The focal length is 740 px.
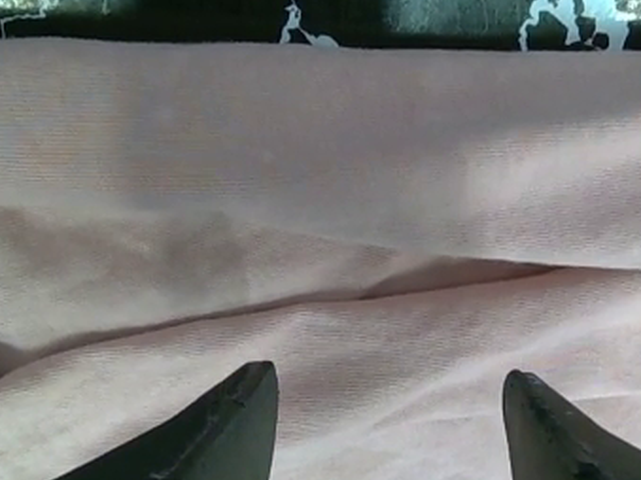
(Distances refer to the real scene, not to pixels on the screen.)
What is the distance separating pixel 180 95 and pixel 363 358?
2.80 inches

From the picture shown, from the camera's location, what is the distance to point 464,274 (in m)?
0.172

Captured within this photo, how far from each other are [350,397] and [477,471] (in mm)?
79

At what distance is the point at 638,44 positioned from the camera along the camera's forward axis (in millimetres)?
156

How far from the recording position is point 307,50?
0.142 metres

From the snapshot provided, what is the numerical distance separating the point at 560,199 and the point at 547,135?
0.044ft

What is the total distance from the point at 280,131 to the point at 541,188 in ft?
0.171

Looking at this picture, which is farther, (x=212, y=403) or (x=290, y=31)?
(x=290, y=31)

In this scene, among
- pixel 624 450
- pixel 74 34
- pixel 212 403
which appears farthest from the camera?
pixel 74 34

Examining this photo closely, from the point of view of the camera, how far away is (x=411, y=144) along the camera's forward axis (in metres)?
0.139

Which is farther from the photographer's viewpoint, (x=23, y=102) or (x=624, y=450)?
(x=23, y=102)

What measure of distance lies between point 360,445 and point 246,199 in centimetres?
10.1

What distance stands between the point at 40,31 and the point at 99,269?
0.046m

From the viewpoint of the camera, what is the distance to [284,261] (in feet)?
0.533

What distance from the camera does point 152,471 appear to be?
0.090 metres

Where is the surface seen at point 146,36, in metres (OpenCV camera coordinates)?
(-0.032, -0.037, 0.142)

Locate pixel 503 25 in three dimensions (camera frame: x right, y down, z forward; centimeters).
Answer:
(3.7, -4.4, 14.9)

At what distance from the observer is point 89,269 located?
0.505 feet

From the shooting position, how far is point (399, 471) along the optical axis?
0.726 ft

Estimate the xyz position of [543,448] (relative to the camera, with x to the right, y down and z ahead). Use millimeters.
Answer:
(35, 32, 110)

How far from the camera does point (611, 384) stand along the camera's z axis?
189 millimetres

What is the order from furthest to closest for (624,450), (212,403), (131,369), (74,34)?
(131,369) > (74,34) > (212,403) > (624,450)
